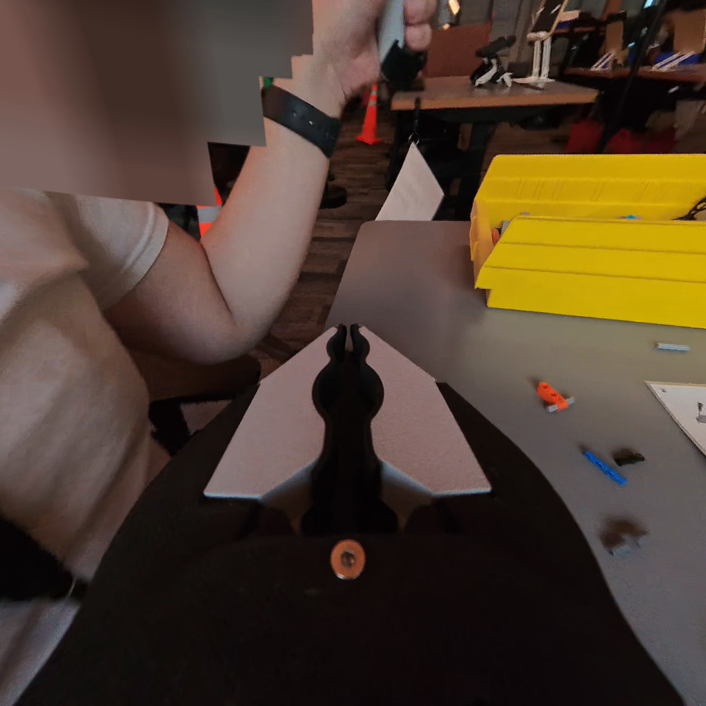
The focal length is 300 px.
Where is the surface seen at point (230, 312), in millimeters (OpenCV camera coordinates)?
(-125, -41, 301)

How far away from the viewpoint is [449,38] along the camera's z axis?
1.943 meters

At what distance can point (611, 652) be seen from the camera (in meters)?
0.043

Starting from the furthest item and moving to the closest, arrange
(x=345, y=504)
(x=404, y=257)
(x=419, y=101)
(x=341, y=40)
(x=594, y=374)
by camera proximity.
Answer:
1. (x=419, y=101)
2. (x=404, y=257)
3. (x=594, y=374)
4. (x=341, y=40)
5. (x=345, y=504)

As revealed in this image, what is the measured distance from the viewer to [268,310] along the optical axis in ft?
1.023

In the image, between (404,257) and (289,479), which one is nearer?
(289,479)

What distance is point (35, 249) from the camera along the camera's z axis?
159 mm

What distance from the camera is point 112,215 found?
215mm

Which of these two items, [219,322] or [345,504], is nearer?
[345,504]

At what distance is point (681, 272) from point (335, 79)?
324 millimetres

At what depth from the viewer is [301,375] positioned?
100 millimetres

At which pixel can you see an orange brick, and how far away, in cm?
(551, 396), 22.8 cm

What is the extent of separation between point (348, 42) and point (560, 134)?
5.372 metres

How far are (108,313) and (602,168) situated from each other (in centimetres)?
56.1

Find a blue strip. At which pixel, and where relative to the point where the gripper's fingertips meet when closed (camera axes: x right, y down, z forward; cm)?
(606,469), offset (16.4, 8.7, 3.7)

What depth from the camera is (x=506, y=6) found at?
4.697 m

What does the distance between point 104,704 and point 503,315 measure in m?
0.346

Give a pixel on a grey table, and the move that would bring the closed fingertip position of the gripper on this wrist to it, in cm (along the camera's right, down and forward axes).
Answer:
(440,267), offset (11.7, -9.9, 23.8)

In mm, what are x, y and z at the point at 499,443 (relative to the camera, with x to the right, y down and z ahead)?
(37, 23, 76)

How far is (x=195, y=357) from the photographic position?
30.6 cm
